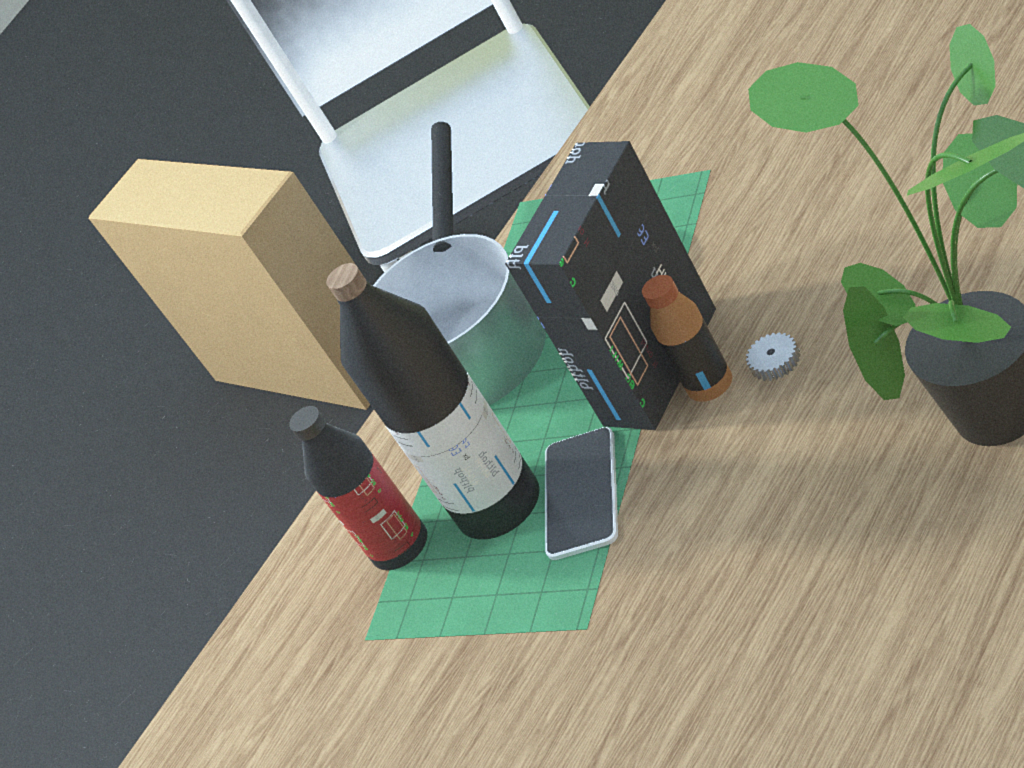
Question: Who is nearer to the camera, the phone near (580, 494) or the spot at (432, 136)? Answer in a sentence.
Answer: The phone near (580, 494) is nearer the lens.

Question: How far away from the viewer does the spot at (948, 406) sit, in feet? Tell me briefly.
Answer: Close to 5.2ft.

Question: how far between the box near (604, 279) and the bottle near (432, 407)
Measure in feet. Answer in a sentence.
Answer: It's about 0.6ft.

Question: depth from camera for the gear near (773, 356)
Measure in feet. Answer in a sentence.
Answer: It's about 5.8ft away.

